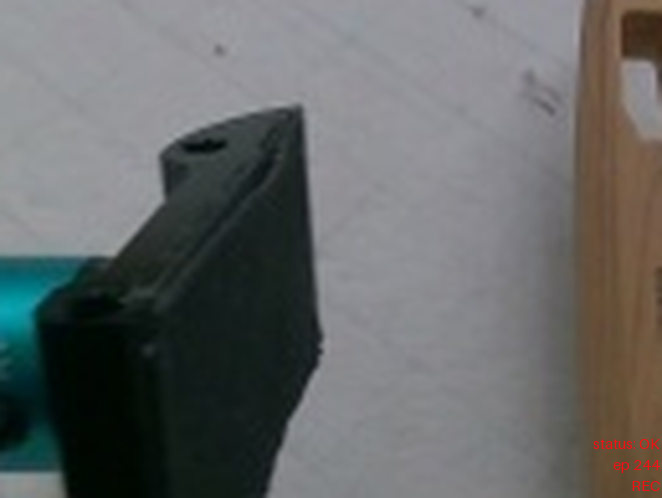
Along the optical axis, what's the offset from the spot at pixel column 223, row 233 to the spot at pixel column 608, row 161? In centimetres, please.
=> 6.1
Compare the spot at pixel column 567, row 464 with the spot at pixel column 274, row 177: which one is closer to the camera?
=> spot at pixel column 274, row 177
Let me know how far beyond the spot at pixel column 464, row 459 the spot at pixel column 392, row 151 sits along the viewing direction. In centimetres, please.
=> 2.7
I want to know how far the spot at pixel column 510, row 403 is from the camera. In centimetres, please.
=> 15.5
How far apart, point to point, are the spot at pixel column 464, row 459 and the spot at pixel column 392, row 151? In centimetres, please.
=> 5.2
